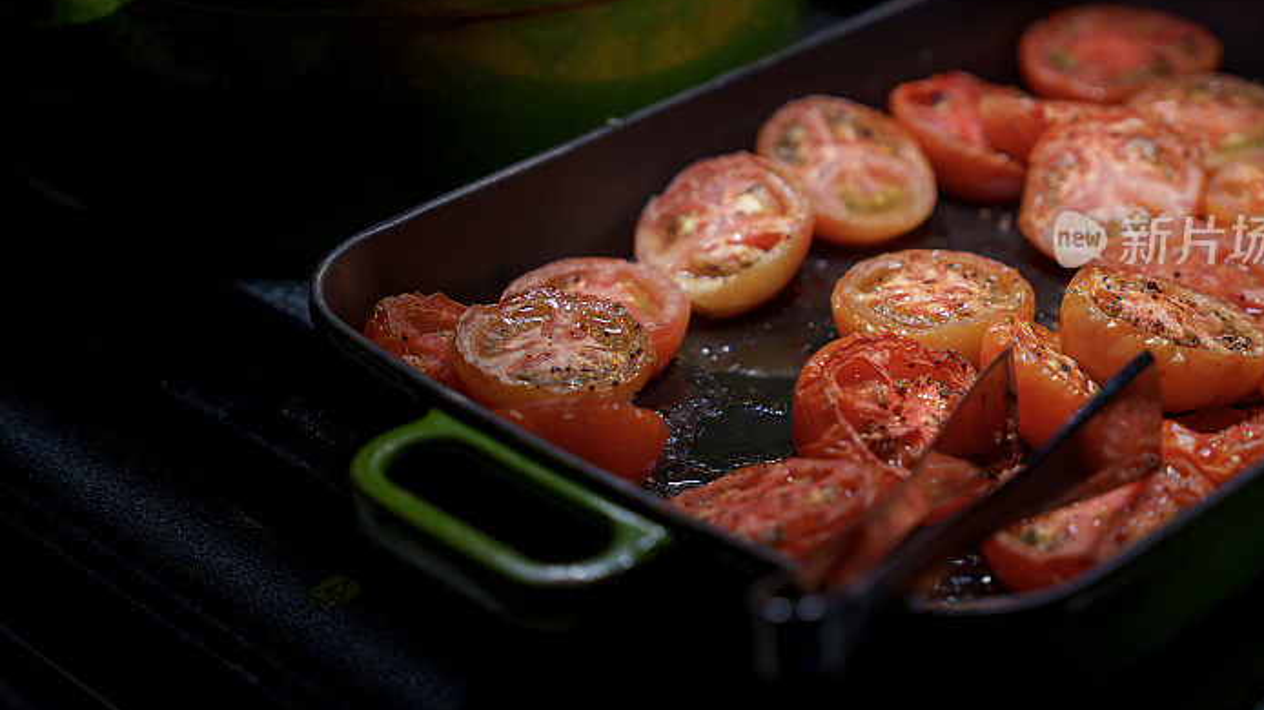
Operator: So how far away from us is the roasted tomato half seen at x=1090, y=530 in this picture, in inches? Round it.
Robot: 23 in
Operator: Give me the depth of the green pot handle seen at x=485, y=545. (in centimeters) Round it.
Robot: 54 cm
